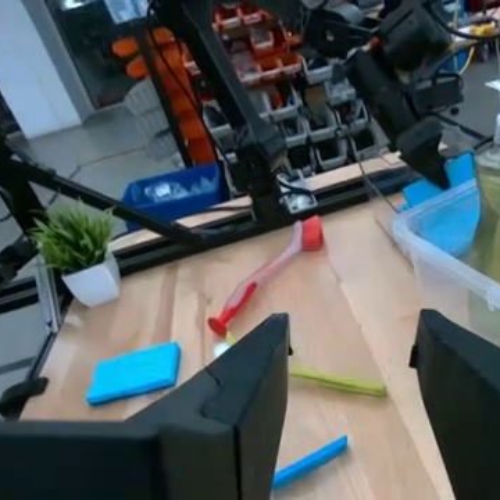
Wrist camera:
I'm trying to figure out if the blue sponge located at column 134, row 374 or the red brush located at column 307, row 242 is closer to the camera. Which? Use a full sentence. Of the blue sponge located at column 134, row 374 and the red brush located at column 307, row 242, the camera is closer to the blue sponge.
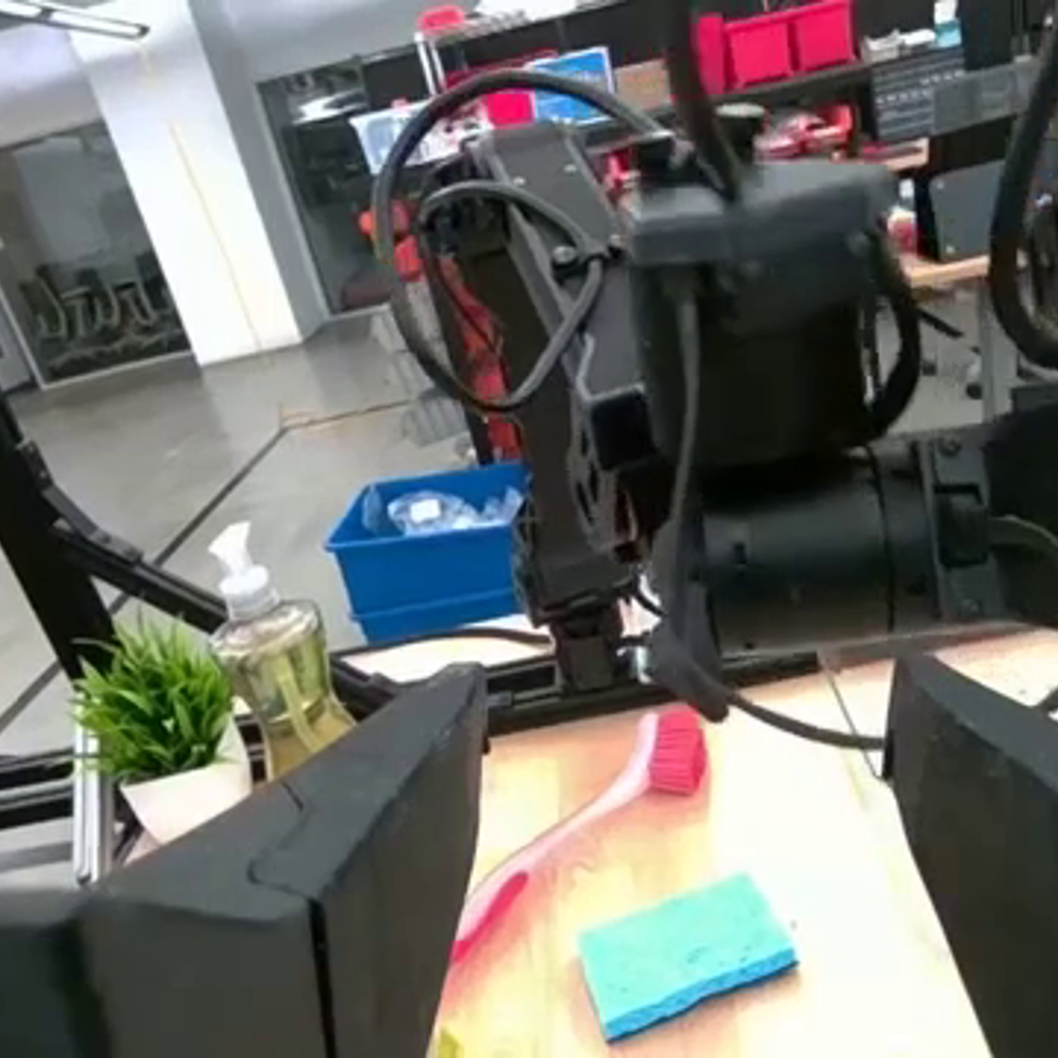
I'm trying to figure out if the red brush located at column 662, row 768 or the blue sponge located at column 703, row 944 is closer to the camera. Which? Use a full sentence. Of the red brush located at column 662, row 768 and the blue sponge located at column 703, row 944, the camera is closer to the blue sponge.
